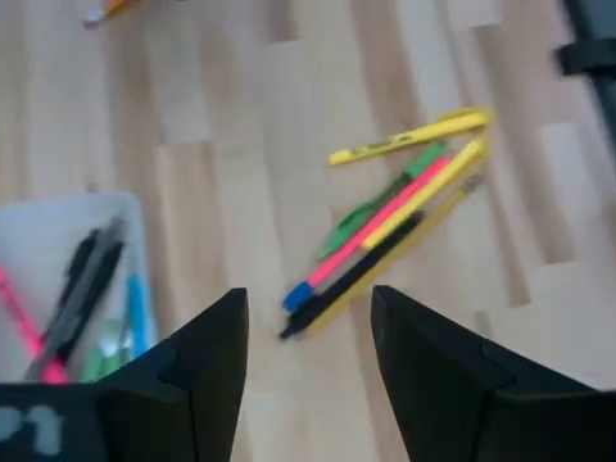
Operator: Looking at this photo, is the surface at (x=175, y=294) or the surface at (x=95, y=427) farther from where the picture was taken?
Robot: the surface at (x=175, y=294)
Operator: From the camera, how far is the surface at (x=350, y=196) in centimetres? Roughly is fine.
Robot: about 33 centimeters
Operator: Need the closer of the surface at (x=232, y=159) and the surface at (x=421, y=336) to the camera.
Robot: the surface at (x=421, y=336)
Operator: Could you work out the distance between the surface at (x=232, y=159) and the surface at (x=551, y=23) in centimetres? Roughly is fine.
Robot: about 30 centimeters
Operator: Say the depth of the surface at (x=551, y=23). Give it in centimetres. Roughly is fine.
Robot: about 38 centimeters
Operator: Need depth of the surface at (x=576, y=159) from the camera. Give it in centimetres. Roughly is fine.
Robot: about 35 centimeters
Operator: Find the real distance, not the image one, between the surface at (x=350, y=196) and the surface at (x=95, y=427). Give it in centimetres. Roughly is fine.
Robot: about 31 centimeters
